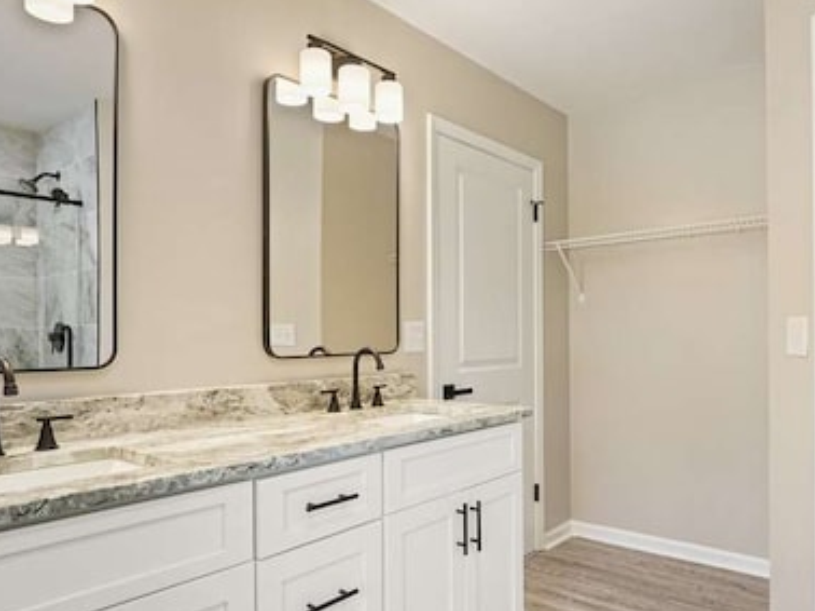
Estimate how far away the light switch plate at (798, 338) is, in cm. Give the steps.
Opposite edges: (797, 315), (797, 357)
True size ≈ 13.3 cm
Size in pixels = 357 - 315 = 42 px
Focal length ≈ 640 px
Distance = focal length × true size / size in pixels = 640 × 13.3 / 42 = 202.7 cm
